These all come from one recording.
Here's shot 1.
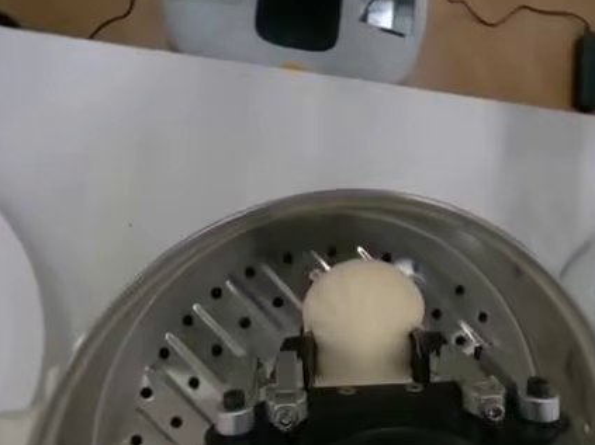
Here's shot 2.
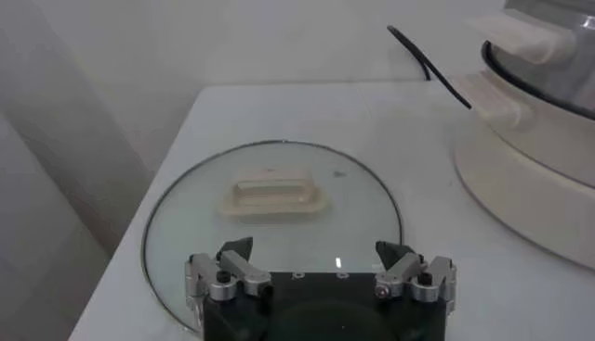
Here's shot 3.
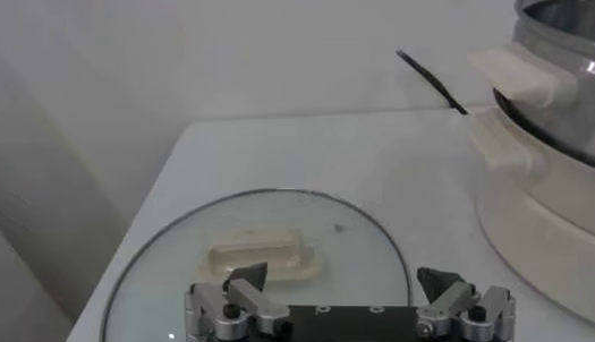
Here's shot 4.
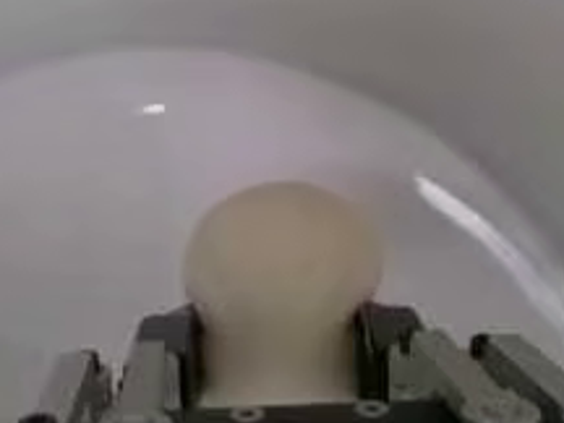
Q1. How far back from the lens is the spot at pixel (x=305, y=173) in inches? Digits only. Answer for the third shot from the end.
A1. 12.6

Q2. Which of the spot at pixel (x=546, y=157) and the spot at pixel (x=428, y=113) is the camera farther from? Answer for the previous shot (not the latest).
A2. spot at pixel (x=428, y=113)

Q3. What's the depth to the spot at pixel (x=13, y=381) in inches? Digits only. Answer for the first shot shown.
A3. 15.4

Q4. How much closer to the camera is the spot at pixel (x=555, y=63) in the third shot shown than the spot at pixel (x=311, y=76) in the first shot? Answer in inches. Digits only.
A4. 7.3

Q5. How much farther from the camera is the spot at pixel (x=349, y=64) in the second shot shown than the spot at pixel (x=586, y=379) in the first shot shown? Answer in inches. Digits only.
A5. 13.2

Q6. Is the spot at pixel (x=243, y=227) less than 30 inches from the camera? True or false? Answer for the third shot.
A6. True

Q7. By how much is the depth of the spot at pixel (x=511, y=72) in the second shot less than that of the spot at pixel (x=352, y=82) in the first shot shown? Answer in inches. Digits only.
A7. 5.8

